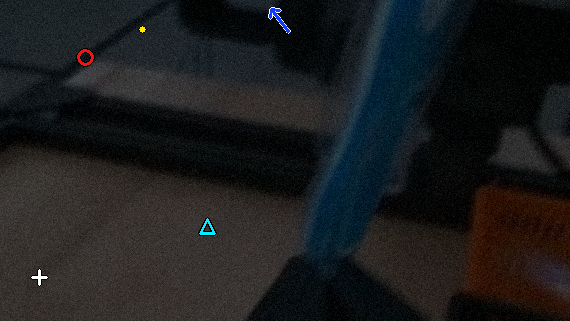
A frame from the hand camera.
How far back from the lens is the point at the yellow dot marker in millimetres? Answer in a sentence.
The distance from the camera to the point at the yellow dot marker is 3155 millimeters.

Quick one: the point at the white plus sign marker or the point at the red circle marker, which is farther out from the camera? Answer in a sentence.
Of the two, the point at the red circle marker and the point at the white plus sign marker, the farther is the point at the red circle marker.

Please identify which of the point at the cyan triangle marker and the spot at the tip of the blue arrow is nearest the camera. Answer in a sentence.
Between the point at the cyan triangle marker and the spot at the tip of the blue arrow, the one more in the foreground is the spot at the tip of the blue arrow.

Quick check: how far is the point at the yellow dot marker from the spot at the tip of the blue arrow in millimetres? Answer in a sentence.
Between the point at the yellow dot marker and the spot at the tip of the blue arrow, the distance is 3094 millimeters.

